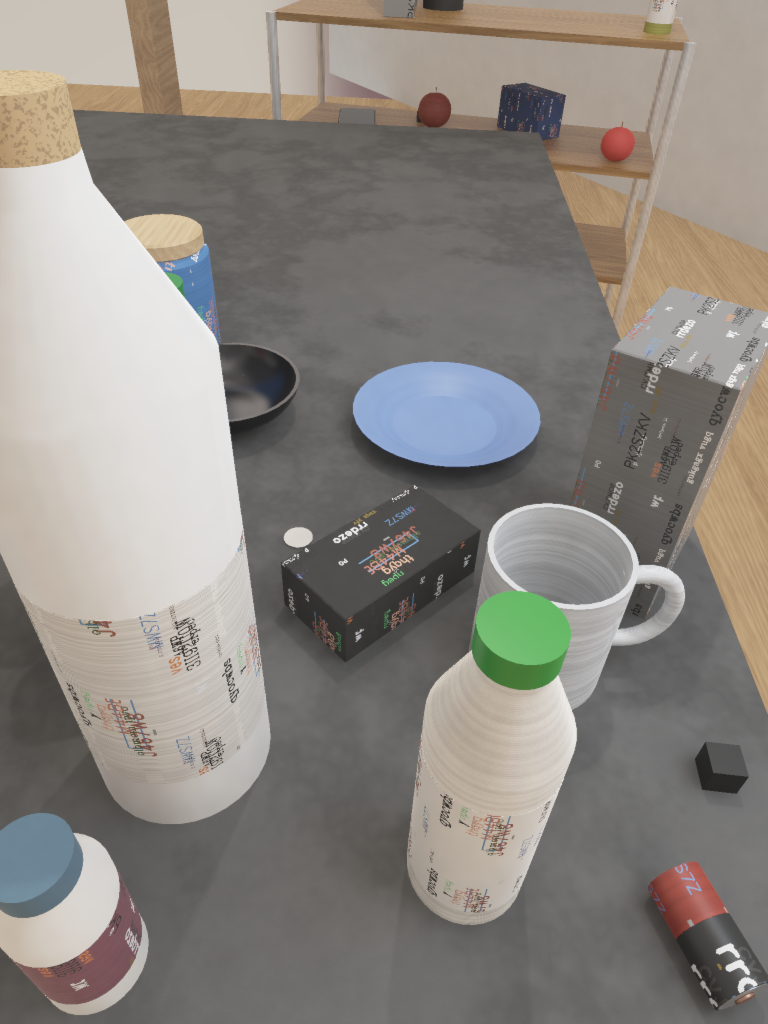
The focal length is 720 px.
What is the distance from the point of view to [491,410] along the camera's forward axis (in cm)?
62.8

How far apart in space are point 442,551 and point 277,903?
212 millimetres

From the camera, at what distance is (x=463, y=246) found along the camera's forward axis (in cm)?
91.8

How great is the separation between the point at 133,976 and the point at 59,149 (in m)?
0.310

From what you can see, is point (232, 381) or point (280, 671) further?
point (232, 381)

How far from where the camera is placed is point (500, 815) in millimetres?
254

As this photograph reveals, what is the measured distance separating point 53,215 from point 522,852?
271 millimetres

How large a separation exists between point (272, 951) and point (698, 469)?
12.29 inches

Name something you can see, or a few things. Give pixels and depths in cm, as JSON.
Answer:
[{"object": "bottle", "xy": [491, 760], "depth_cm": 24.0}, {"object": "battery", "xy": [708, 936], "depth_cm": 30.1}]

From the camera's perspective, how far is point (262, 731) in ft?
1.195

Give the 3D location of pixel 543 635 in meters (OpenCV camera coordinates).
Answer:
(0.050, 0.039, 0.226)

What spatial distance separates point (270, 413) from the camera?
571 mm

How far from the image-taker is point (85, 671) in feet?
0.897

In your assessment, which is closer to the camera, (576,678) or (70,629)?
(70,629)

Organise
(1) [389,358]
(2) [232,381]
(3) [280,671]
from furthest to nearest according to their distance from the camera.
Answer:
(1) [389,358], (2) [232,381], (3) [280,671]

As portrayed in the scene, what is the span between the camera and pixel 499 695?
0.232 meters

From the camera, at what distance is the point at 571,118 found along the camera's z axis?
315.7cm

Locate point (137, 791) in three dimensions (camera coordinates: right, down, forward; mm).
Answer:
(-115, 130, 334)
